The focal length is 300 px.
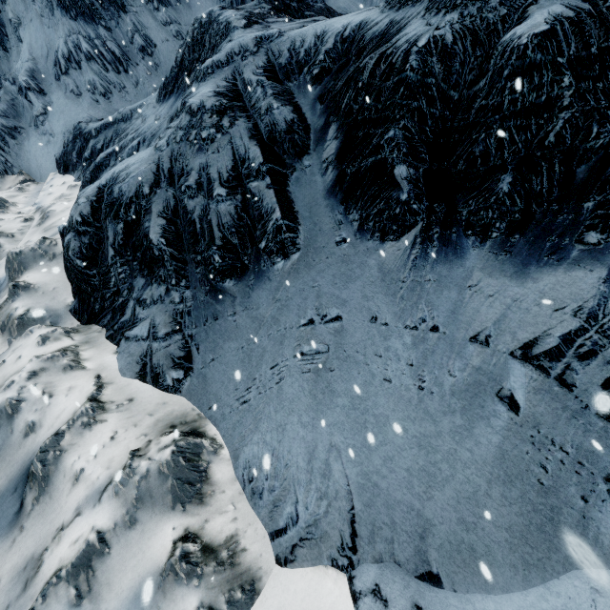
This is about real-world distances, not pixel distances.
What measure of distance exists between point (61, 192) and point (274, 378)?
40.3 feet

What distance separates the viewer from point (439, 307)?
3.46m

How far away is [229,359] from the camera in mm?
4121

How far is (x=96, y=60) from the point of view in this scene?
1365cm

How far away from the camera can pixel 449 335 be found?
10.8 feet

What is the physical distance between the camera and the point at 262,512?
122 inches

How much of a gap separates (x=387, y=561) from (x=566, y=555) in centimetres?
138

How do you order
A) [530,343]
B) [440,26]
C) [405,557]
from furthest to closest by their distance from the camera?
[440,26], [530,343], [405,557]

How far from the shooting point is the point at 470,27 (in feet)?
12.3

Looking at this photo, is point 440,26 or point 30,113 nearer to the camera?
point 440,26

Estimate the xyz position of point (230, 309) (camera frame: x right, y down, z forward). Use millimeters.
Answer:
(-1093, 63, 4457)

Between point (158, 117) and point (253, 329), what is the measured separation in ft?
30.3

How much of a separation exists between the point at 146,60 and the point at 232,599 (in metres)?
19.3

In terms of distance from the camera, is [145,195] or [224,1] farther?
[224,1]

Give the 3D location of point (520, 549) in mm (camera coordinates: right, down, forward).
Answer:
(1735, 1965, 2451)

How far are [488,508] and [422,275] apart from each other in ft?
7.72

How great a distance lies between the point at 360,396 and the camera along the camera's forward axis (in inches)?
131

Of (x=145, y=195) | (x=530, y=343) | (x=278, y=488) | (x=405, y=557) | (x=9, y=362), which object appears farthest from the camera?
(x=145, y=195)

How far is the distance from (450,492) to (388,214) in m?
3.18

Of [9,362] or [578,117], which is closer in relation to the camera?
[578,117]

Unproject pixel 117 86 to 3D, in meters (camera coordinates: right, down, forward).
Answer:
(-8.62, -10.07, 14.04)

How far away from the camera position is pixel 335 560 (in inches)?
107

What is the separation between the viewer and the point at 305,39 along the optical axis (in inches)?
248
